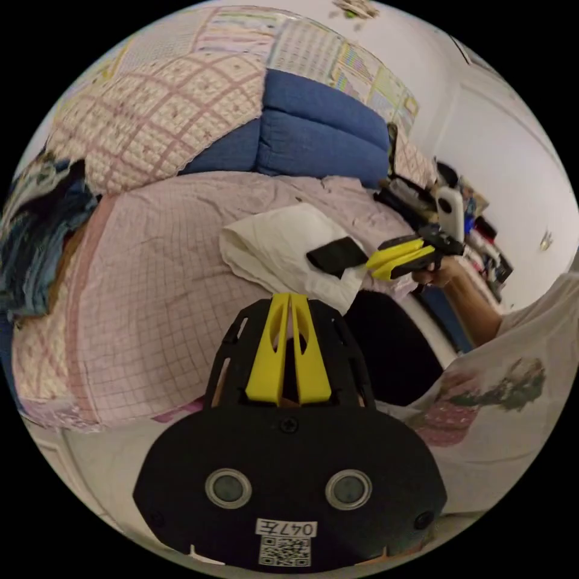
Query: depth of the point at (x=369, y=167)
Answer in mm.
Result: 1222 mm.
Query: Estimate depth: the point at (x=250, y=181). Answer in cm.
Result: 81.1 cm.
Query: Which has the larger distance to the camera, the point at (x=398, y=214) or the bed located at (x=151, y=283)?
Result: The point at (x=398, y=214).
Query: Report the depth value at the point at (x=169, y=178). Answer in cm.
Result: 62.8 cm.
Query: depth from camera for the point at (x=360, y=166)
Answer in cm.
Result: 116.6 cm.
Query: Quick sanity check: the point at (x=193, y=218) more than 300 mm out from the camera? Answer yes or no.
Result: Yes.
